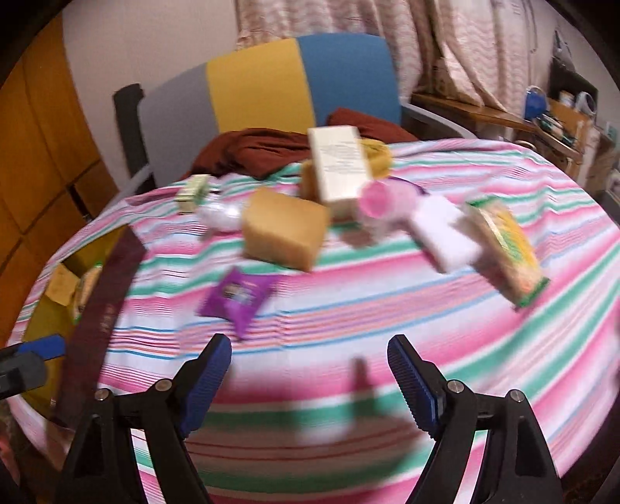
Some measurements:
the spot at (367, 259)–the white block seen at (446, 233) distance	0.081 meters
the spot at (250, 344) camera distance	0.170 meters
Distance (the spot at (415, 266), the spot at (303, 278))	0.101 meters
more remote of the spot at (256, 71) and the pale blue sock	Pale blue sock not found
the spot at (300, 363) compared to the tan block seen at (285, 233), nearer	The spot at (300, 363)
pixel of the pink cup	(378, 200)
